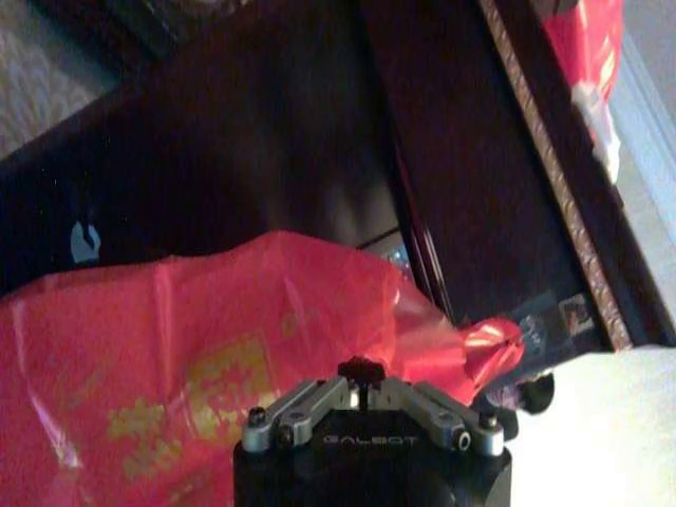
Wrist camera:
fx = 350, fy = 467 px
distance camera the bag at (211,318)
~312 millimetres
distance camera the spot at (10,194)
~511 millimetres
distance camera the spot at (121,302)
~308 millimetres
distance camera the spot at (616,332)
~317 millimetres
distance camera the spot at (174,327)
~304 millimetres
distance camera the spot at (495,271)
~358 millimetres
